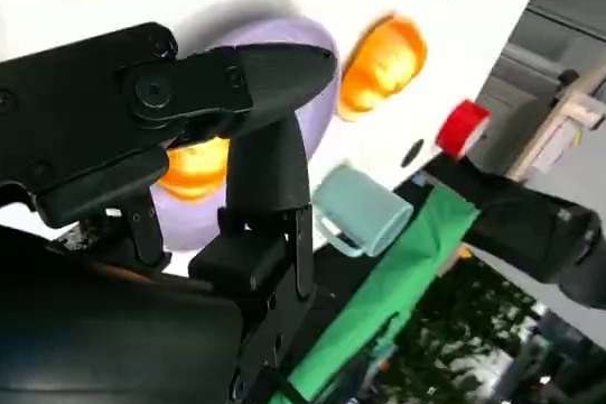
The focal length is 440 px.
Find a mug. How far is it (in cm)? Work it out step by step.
Location: (365, 210)
Endpoints: (317, 188), (393, 239)
Apparent size = √((393 − 317)² + (239 − 188)²) = 92 px
Actual size ≈ 11.4 cm
Depth = focal length × actual size ÷ apparent size = 440 × 11.4 ÷ 92 = 54.5 cm
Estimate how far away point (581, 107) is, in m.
1.665
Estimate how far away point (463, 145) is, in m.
0.748
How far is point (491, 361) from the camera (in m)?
4.304
